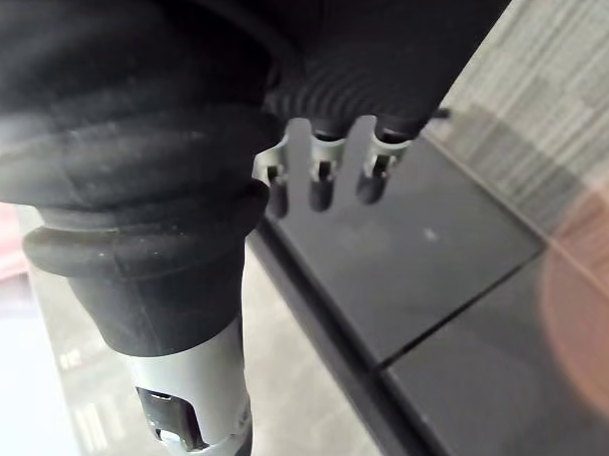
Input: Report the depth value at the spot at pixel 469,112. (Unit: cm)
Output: Around 64 cm.
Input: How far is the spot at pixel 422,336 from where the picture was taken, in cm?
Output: Around 27 cm.
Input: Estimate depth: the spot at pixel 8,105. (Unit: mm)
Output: Around 40 mm.
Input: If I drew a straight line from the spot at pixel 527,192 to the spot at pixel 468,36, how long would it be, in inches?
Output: Around 25 in.
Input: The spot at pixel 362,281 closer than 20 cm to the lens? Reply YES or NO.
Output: NO.
